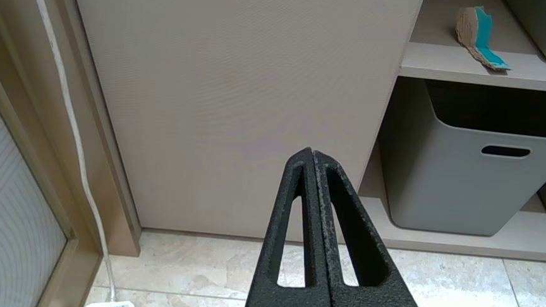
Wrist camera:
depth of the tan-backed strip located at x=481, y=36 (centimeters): 60.7
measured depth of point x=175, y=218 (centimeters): 82.3
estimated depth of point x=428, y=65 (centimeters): 57.5
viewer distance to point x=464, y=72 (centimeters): 56.9
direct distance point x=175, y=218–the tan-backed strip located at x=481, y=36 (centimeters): 61.8
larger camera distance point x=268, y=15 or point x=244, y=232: point x=244, y=232
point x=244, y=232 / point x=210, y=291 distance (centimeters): 13.3
